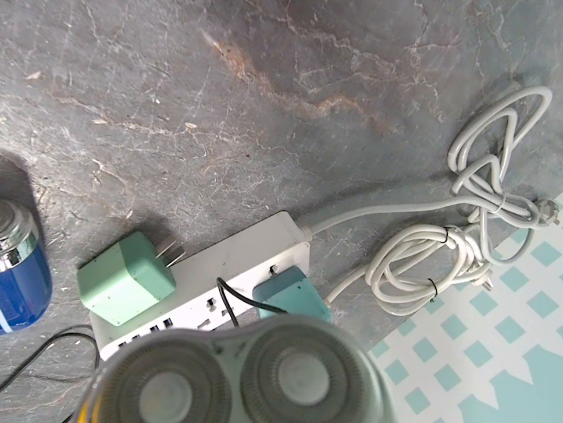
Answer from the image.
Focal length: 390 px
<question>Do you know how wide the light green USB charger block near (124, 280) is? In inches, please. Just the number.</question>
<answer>1.9</answer>
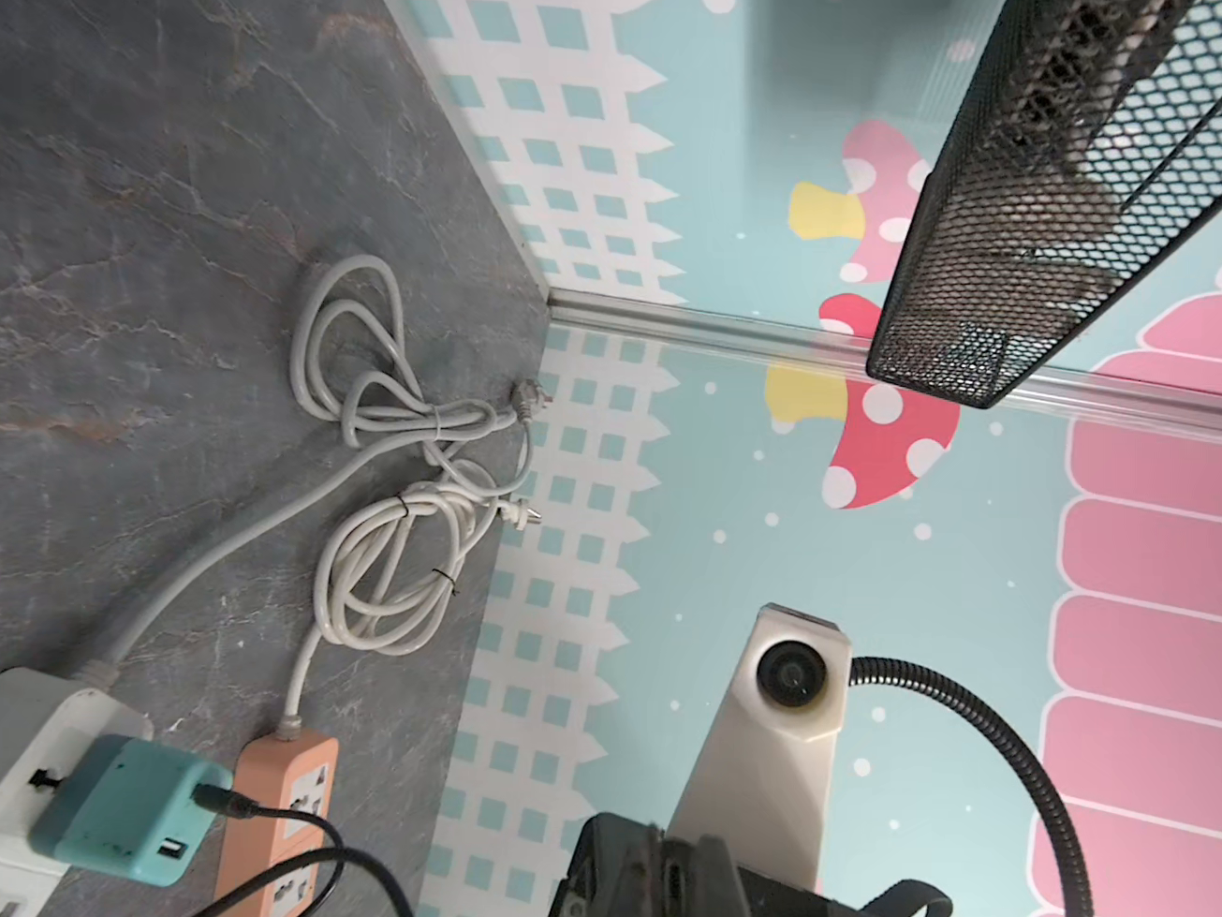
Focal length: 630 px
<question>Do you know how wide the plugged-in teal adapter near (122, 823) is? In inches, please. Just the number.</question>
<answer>2.1</answer>
